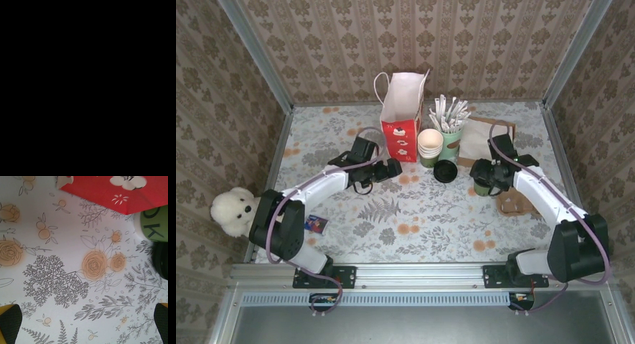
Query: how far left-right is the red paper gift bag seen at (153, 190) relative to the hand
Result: Right 68 mm.
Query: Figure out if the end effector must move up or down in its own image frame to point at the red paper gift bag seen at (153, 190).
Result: Up.
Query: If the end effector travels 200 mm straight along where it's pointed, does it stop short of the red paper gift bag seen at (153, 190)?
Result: Nope.
